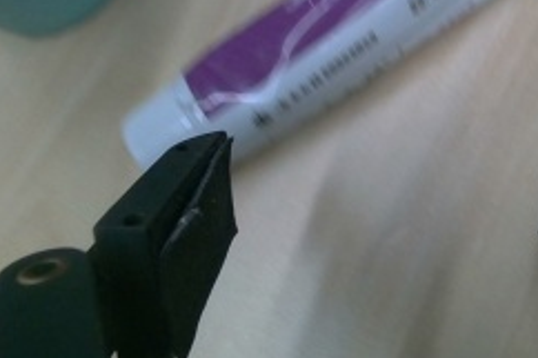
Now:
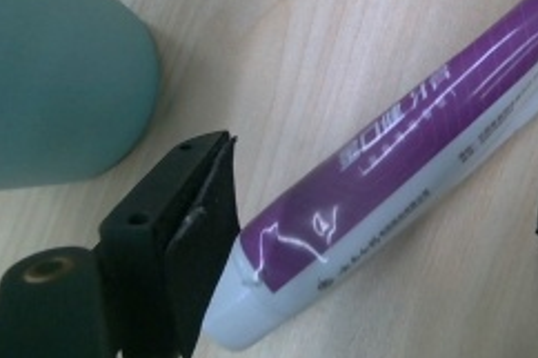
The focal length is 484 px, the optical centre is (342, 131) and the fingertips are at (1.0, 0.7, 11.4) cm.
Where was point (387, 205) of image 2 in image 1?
[333, 44]
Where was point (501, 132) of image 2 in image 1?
out of view
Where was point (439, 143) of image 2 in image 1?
out of view
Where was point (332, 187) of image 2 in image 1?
[279, 20]
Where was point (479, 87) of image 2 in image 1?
out of view
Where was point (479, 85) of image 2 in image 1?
out of view
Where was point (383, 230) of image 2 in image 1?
[326, 69]
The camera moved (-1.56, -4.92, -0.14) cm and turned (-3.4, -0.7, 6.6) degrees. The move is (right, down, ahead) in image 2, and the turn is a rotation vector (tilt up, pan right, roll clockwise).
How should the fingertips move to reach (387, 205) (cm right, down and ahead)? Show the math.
Same point in image 1: (333, 44)
Lens distortion: small
With the camera's turn undone = (333, 44) rotated by (3.4, 0.7, -6.6) degrees = (327, 15)
Shift in y = 15 - 205 = -190 px
Pixels from centre = 15 - 131 = -116 px
Depth = (focal length * move down - pixels from centre * move ahead) / shift = (484 * (-4.92) - (-116) * (-0.14)) / (-190) = (-2381.28 - 16.24) / (-190) = -2397.52 / (-190) = 12.6 cm
Right of the camera = (x - centre x) * depth / focal length = (387 - 342) * 12.6 / 484 = 1.2 cm
Down from the camera = (y - centre y) * depth / focal length = (205 - 131) * 12.6 / 484 = 1.9 cm
From the fingertips = (right, down, depth) - fingertips = (1.2, 1.9, 12.6) - (1.0, 0.7, 11.4) = (0.2, 1.2, 1.2) cm
Between the fingers? maybe
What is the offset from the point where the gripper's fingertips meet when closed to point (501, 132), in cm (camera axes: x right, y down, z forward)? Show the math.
Same point in image 1: out of view, so can't triangulate
Depth: about 13.1 cm
Right of the camera = (x - centre x) * depth / focal length = (501 - 342) * 13.1 / 484 = 4.3 cm
Down from the camera = (y - centre y) * depth / focal length = (132 - 131) * 13.1 / 484 = 0.0 cm
From the fingertips = (right, down, depth) - fingertips = (4.3, 0.0, 13.1) - (1.0, 0.7, 11.4) = (3.3, -0.7, 1.7) cm
Between the fingers? no
